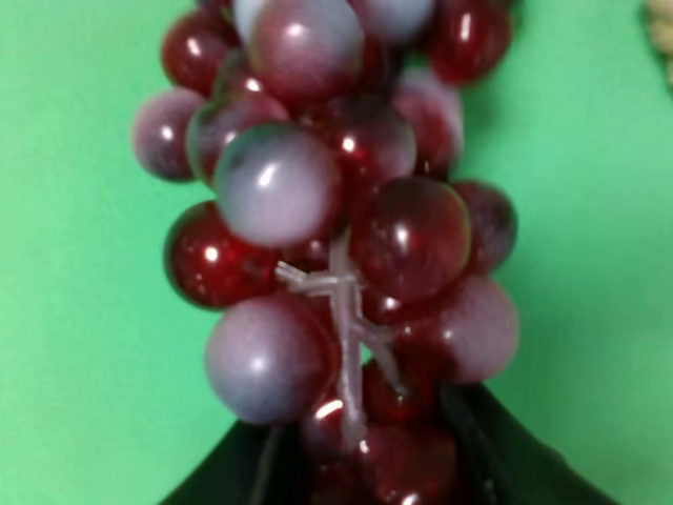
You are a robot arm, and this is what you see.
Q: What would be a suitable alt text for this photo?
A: A bunch of shiny red and purple grapes against a green surface, with dark gripper fingers at the bottom edge.
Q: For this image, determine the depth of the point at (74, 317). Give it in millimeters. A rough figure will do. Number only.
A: 200
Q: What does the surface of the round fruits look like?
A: Smooth and shiny, some with a pale, cloudy coating
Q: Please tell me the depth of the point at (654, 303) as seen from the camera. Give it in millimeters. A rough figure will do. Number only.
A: 226
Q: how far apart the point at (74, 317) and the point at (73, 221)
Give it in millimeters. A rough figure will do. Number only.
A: 30
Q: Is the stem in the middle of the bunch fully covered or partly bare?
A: The stem is partly bare, with its small branches exposed.
